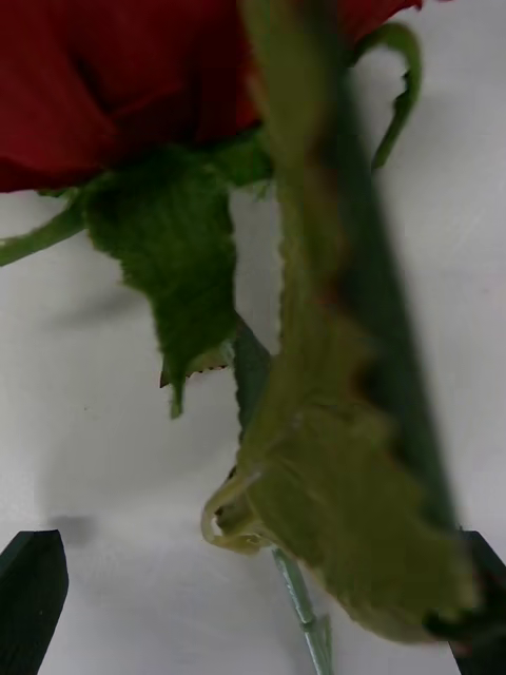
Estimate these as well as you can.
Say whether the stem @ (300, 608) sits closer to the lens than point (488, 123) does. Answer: no
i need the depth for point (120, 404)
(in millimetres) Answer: 102 mm
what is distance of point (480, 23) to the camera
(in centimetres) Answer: 8.3 cm
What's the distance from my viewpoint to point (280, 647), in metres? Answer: 0.129 m
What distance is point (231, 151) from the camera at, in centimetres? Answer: 8.1 cm
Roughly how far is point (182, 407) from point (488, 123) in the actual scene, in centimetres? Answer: 9.4 cm
